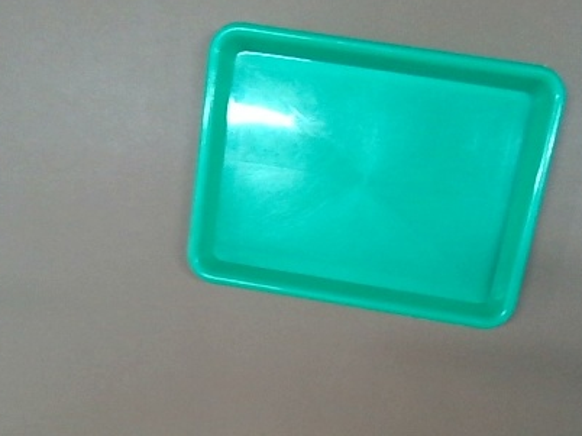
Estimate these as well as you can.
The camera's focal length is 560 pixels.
Please work out how wide the green tray is.
[A] 13 cm
[B] 55 cm
[C] 34 cm
[D] 21 cm
Answer: C
